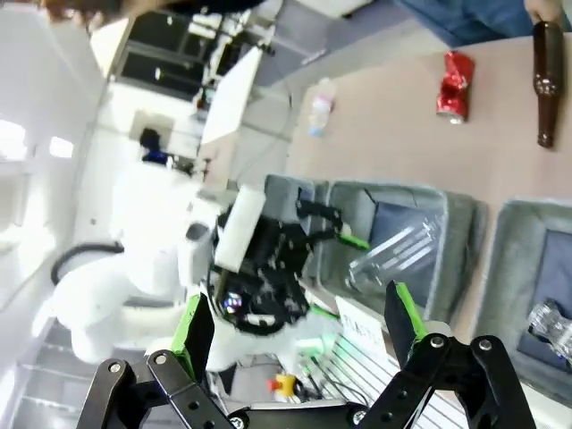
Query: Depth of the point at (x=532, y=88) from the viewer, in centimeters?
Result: Close to 33 cm.
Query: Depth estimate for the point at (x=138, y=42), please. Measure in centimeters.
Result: That's 413 cm.
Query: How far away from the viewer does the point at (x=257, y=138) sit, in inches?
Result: That's 74 in.
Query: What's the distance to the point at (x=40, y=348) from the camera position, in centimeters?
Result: 288 cm.
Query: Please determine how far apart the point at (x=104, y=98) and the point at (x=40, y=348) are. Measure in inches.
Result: Around 147 in, point to point.
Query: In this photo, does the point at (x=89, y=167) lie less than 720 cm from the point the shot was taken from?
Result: Yes.
